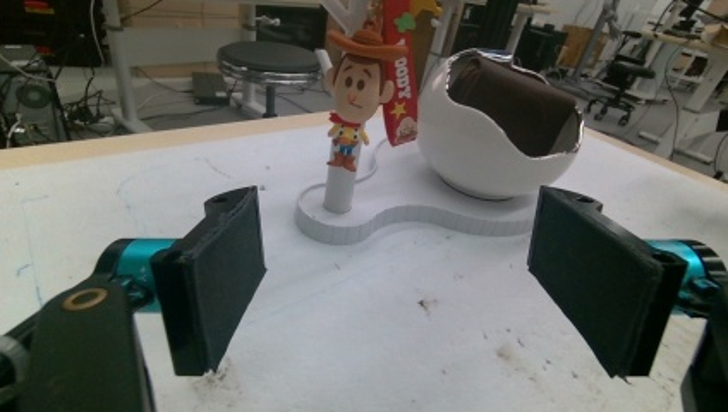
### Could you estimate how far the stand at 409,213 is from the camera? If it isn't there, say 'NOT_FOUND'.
29.1 centimeters

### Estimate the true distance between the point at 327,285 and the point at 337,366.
5.4 centimeters

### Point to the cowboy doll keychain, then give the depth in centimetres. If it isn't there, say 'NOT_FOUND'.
354,100, 18.6 centimeters

